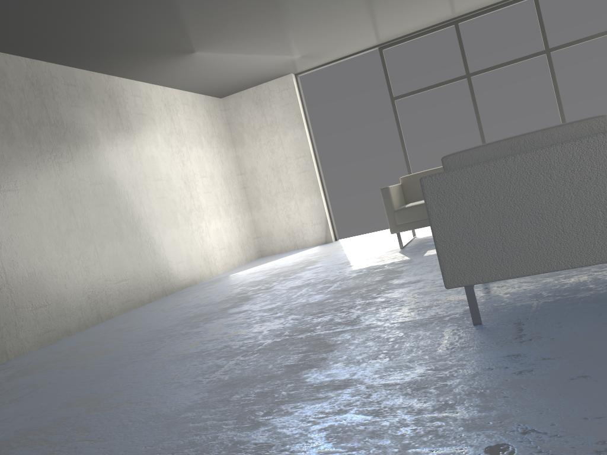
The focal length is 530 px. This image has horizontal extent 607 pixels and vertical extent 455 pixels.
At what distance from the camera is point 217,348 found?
8.77ft

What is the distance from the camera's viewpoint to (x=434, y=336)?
6.46 feet

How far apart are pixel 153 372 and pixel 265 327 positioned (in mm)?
659

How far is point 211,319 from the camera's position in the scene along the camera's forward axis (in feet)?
11.7

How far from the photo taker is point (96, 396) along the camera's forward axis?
232 cm

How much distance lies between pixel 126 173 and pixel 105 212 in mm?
600

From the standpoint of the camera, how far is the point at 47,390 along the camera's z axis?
266cm

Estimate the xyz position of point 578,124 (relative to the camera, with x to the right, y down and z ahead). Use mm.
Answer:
(956, -358, 1829)

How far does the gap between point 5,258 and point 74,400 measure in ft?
7.49

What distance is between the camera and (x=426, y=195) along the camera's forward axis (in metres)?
1.98

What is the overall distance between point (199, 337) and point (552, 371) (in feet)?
6.90

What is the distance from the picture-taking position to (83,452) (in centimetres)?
167

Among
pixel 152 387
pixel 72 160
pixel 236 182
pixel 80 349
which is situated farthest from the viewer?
pixel 236 182

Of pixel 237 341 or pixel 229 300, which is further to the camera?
pixel 229 300

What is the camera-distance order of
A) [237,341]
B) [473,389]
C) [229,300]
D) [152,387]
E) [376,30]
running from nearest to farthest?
[473,389] < [152,387] < [237,341] < [229,300] < [376,30]

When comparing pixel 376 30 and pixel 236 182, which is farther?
pixel 236 182

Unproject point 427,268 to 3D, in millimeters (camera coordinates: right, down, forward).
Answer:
(826, 270, 3499)

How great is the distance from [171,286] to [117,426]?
418 centimetres

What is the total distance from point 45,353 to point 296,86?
200 inches

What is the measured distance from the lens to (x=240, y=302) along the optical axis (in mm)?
4021

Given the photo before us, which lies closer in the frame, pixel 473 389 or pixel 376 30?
pixel 473 389

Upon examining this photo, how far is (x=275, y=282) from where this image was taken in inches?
184

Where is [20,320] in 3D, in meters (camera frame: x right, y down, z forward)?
(-2.22, 0.73, 4.13)
